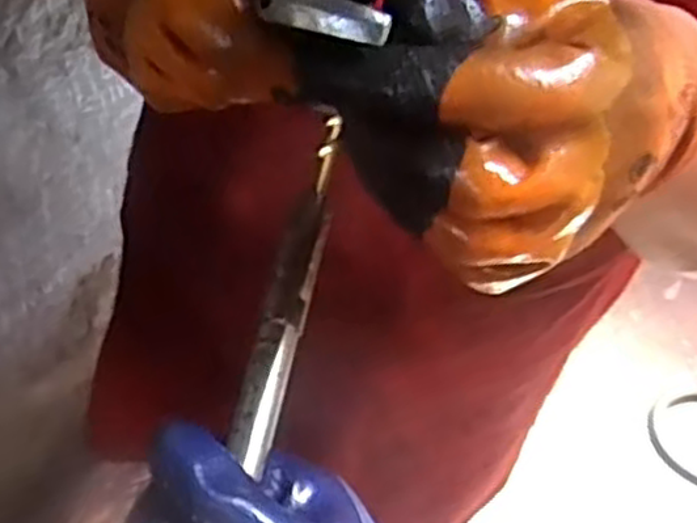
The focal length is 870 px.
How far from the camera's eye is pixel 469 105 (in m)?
0.257

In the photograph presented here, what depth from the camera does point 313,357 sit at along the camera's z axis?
550 mm

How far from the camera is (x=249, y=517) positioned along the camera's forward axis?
281 millimetres

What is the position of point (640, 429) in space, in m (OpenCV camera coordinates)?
(0.469, 0.277, 1.530)

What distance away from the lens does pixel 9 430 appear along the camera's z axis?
1.101 meters

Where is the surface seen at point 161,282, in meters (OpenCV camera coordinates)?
(-0.129, 0.014, 0.586)

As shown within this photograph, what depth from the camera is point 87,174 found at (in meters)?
0.944

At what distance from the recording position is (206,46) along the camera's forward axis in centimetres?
28.3

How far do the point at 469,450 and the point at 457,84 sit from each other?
486mm

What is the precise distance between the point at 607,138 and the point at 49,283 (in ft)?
2.801

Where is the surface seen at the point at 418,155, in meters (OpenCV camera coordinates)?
(0.020, -0.032, 0.272)

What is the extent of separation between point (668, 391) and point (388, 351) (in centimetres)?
114.9

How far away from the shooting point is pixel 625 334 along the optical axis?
1.596m

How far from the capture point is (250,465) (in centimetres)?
31.8

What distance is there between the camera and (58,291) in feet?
3.380

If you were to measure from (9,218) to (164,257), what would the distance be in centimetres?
36.7
